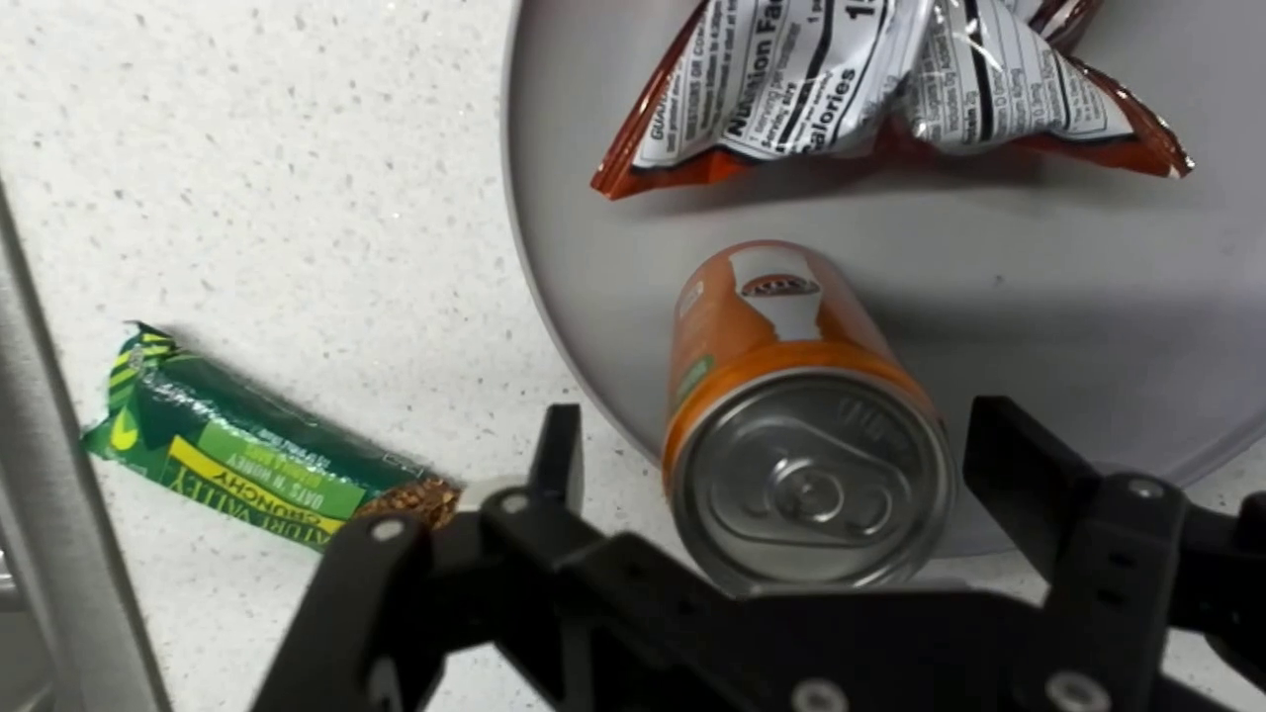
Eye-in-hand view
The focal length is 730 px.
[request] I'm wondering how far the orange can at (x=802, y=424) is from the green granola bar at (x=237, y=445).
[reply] 7.3 inches.
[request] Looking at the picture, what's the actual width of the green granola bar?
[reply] 1.6 inches.
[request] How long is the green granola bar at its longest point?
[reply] 3.7 inches.
